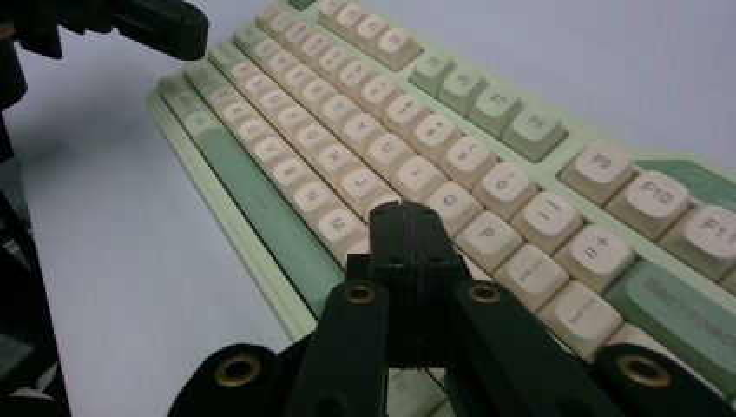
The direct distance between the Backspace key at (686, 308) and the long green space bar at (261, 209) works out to 15 cm.
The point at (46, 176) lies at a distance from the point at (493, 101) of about 28 cm.
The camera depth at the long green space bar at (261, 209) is 16 cm.
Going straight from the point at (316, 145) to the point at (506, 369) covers 14 cm.
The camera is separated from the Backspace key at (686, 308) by 11 cm.
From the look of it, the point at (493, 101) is 16 cm from the camera.
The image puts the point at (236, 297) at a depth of 17 cm.
